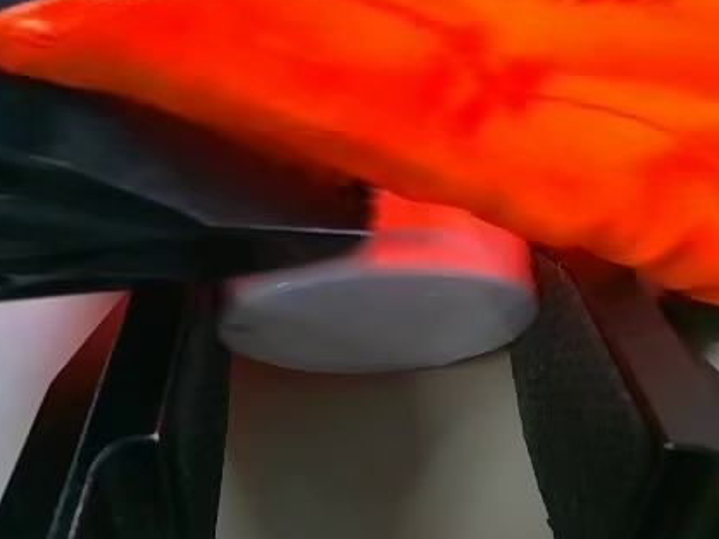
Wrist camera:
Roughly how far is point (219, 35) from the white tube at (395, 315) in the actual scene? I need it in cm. 4.0
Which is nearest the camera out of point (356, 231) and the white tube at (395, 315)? point (356, 231)
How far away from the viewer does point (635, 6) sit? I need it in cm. 6.2
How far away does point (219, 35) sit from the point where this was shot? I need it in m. 0.052
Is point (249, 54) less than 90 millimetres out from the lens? yes
